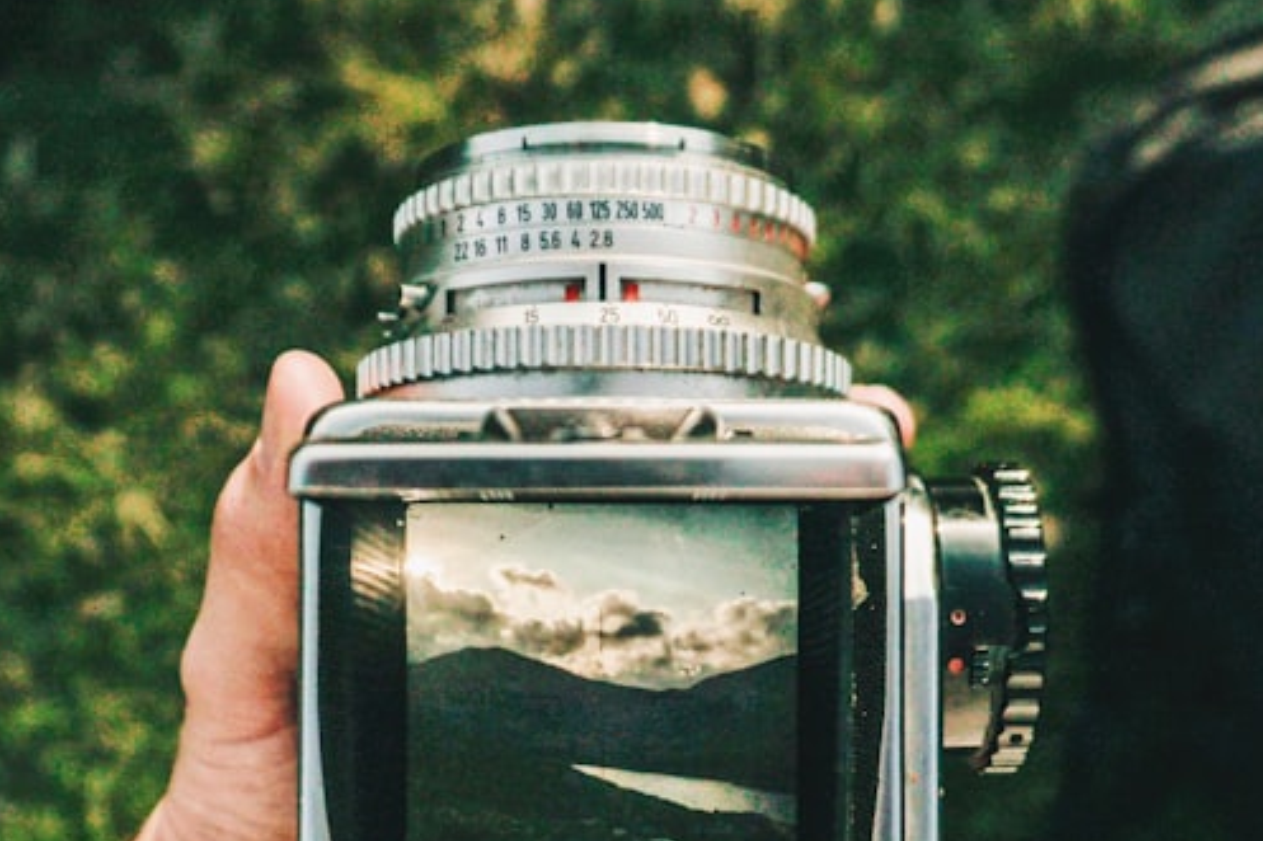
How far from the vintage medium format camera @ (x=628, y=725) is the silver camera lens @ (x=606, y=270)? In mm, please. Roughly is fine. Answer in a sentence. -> The distance separating the silver camera lens @ (x=606, y=270) and the vintage medium format camera @ (x=628, y=725) is roughly 69 millimeters.
